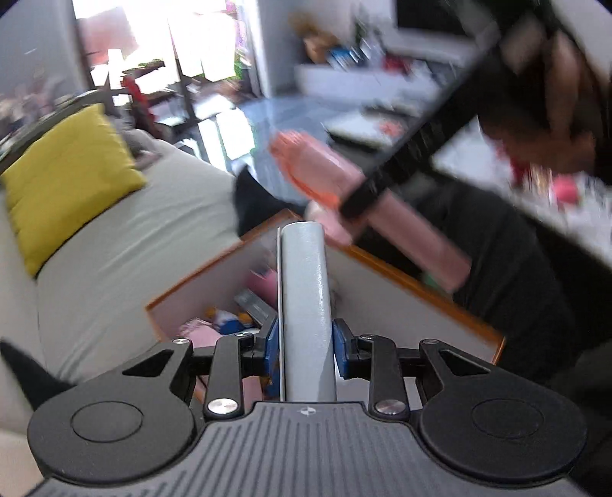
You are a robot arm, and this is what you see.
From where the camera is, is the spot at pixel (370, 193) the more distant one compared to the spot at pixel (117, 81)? no
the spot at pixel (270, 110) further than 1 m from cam yes
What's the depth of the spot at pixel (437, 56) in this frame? 1.6 m
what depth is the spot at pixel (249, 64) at 2.5 m
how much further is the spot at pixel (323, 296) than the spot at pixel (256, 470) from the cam 0.1 m
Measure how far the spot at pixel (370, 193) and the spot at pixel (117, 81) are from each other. 1.9 m
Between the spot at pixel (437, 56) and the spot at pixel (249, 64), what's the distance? 1.9 m
